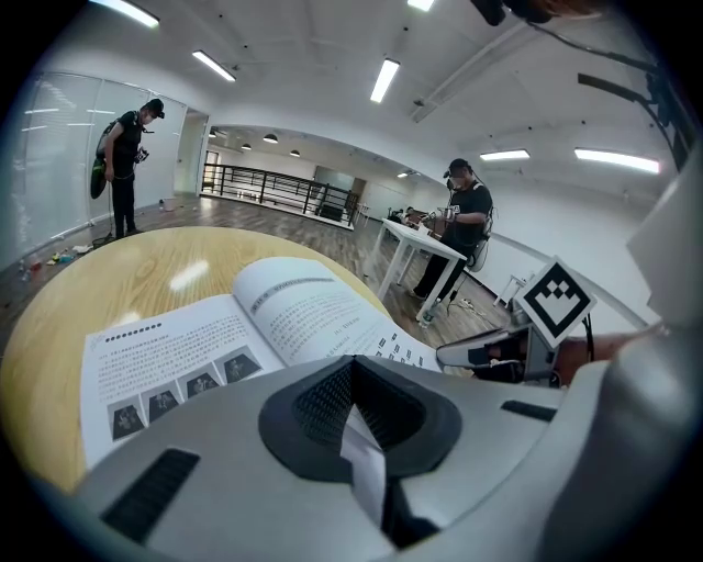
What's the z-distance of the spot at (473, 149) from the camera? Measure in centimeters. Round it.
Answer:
approximately 321 centimeters
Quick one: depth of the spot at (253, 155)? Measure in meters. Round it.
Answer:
approximately 4.08 meters
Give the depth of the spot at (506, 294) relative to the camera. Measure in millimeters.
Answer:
approximately 3299 millimeters
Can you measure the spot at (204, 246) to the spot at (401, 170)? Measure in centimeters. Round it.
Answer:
approximately 578 centimeters
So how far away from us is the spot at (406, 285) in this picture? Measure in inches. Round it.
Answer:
approximately 90 inches
